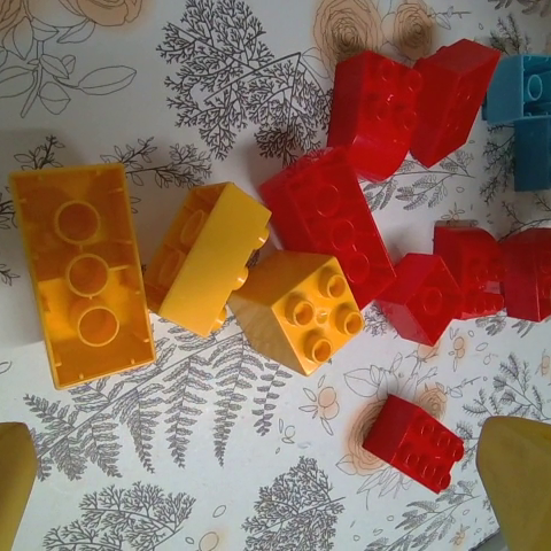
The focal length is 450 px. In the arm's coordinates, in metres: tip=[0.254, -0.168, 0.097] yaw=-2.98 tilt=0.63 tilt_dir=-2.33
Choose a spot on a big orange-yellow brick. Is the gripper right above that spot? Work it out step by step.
Big orange-yellow brick: pixel (83, 274)
Spot straight below the gripper: (162, 369)
Offset right in the image ~ -0.022 m
Offset up in the image ~ 0.032 m
Image right, in the arm's axes = (cos(yaw), sin(yaw)) = (cos(-2.98), sin(-2.98)) = (-0.987, -0.161)
Image up, in the arm's axes = (-sin(yaw), cos(yaw)) = (0.161, -0.987)
Move = offset right * image right + offset up * image up = -0.022 * (-0.987, -0.161) + 0.032 * (0.161, -0.987) = (0.027, -0.028) m
New position = tip + move = (0.254, -0.168) + (0.027, -0.028) = (0.281, -0.196) m
Distance to move = sqrt(0.027**2 + (-0.028)**2) = 0.039 m
Lined up (within 0.02 m)? 0.039 >= 0.02, so no
